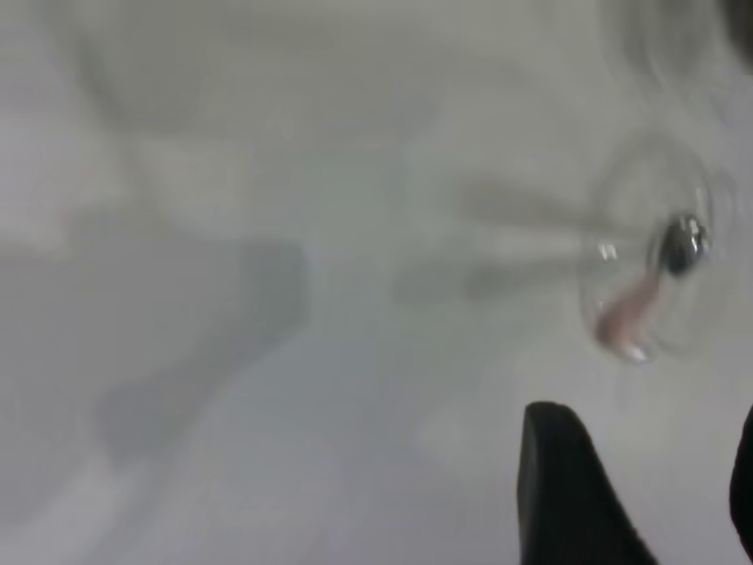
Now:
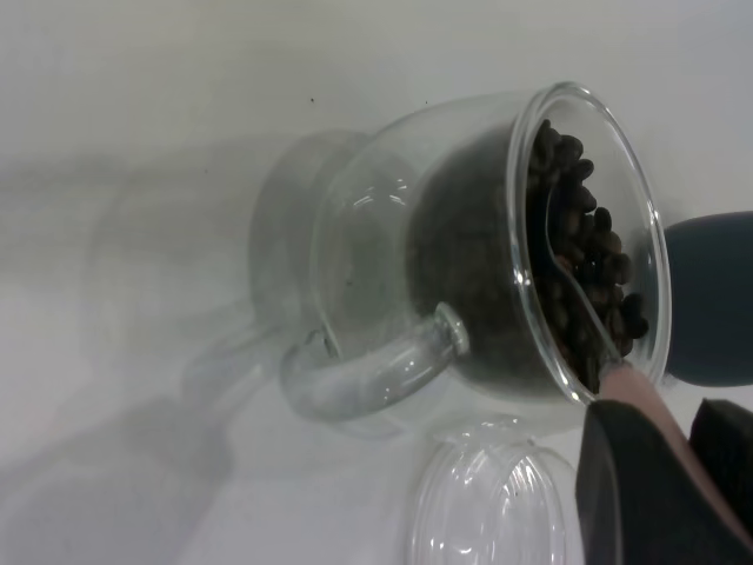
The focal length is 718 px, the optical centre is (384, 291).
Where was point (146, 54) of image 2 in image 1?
out of view
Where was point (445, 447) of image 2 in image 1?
[651, 160]
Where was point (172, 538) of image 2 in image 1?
[487, 59]
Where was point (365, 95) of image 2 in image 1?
out of view
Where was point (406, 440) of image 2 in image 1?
[631, 130]
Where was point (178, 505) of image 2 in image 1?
[498, 39]
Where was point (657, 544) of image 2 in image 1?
on the gripper
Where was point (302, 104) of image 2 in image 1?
out of view
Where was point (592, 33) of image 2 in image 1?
out of view
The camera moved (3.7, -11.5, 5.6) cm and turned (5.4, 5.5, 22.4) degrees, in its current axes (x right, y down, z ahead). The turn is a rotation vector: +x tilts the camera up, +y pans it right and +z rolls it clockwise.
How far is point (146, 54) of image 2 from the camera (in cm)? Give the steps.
Match in image 1: out of view, so can't triangulate
Depth ≈ 19.5 cm
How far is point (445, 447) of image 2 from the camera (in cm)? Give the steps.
Match in image 1: (651, 160)
Lens distortion: small
Without the rotation = (651, 160) rotated by (-5.4, -5.5, -22.4) degrees = (519, 155)
Shift in y = 155 - 447 = -292 px
Pixels from centre = 155 - 291 = -136 px
Depth = (focal length × move down - pixels from centre × move ahead) / shift = (718 × (-11.5) - (-136) × 5.6) / (-292) = (-8257 - (-761.6)) / (-292) = -7495.4 / (-292) = 25.7 cm
